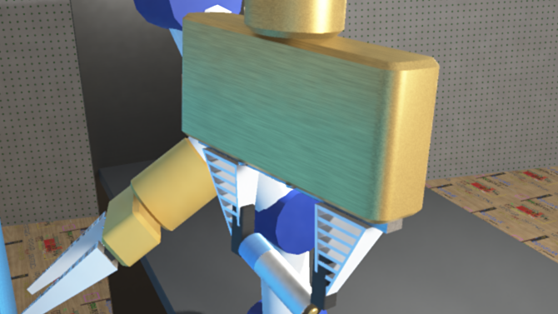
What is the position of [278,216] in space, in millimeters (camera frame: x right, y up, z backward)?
(0, -69, -793)

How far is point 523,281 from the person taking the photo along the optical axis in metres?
1.014

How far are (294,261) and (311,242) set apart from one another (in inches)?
1.32

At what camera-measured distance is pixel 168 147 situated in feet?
5.267

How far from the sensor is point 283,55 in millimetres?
275

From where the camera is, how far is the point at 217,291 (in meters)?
1.029

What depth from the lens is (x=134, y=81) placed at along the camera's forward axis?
1529 millimetres

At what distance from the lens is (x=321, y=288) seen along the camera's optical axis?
297 millimetres

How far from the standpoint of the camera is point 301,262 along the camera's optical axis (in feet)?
2.791

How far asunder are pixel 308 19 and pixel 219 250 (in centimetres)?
91.7

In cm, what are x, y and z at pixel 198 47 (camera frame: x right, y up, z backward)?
(-3.7, 5.1, -32.3)

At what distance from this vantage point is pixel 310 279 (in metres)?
1.049

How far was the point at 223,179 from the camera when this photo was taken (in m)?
0.341

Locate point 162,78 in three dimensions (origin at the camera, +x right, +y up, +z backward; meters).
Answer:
(-0.259, 0.175, -1.552)
